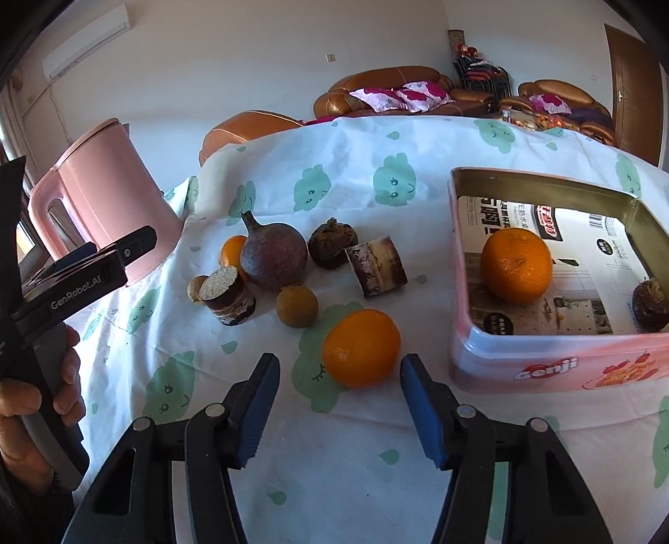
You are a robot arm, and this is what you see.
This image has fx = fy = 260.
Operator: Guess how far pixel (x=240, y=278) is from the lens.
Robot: Depth: 176 mm.
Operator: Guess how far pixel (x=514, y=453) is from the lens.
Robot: Depth: 50 mm.
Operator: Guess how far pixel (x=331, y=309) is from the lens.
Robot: Depth: 170 mm.
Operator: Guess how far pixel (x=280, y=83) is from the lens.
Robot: Depth: 1986 mm.
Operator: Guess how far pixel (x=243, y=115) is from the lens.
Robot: Depth: 1149 mm.
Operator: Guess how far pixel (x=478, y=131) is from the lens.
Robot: Depth: 211 mm.
